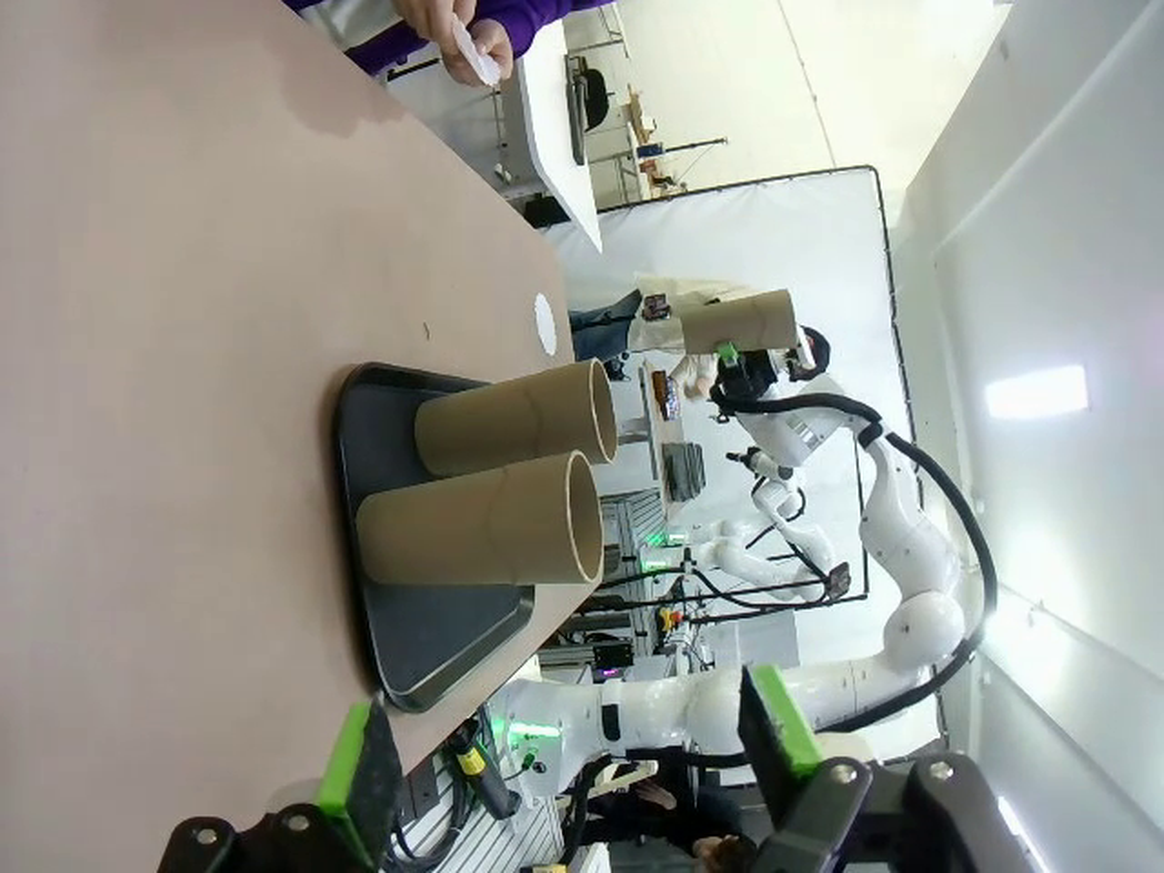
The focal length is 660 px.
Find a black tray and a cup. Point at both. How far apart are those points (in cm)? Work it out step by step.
Black tray: pixel (426, 635), depth ≈ 50.8 cm
Cup: pixel (519, 522), depth ≈ 38.4 cm
Gap in the image plane ≈ 13.6 cm
Depth gap = 50.8 − 38.4 = 12.4 cm
Total distance = √(gap in the image plane² + depth gap²) = √(13.6² + 12.4²) = 18.4 cm
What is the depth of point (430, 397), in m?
0.581
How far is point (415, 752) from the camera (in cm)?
45.2
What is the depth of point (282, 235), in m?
0.392
